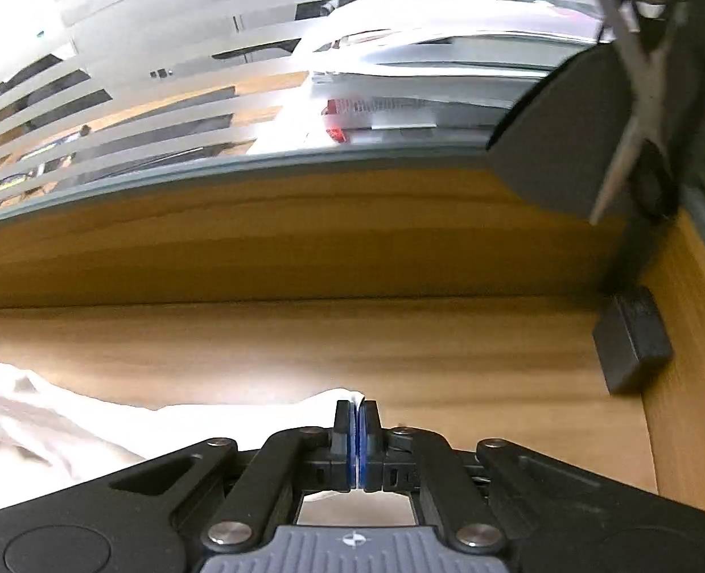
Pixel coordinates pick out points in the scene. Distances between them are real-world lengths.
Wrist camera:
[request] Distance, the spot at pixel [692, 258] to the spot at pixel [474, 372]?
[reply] 152mm
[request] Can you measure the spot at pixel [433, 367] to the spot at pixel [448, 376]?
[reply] 11mm
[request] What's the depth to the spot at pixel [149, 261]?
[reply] 288mm
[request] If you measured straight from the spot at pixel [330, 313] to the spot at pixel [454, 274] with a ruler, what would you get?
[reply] 91mm
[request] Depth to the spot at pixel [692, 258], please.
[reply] 175mm
